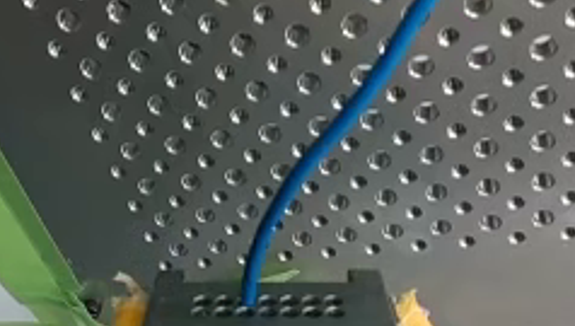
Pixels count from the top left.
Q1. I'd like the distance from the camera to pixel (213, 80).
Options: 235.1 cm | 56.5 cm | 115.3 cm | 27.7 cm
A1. 27.7 cm

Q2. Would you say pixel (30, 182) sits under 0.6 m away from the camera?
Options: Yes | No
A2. Yes

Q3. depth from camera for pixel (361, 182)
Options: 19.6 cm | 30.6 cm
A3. 30.6 cm

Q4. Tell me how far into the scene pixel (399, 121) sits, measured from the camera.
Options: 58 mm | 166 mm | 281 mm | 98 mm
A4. 281 mm

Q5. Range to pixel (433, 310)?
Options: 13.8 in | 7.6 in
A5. 13.8 in

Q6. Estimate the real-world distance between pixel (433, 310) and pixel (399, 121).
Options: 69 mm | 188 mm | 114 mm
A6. 114 mm

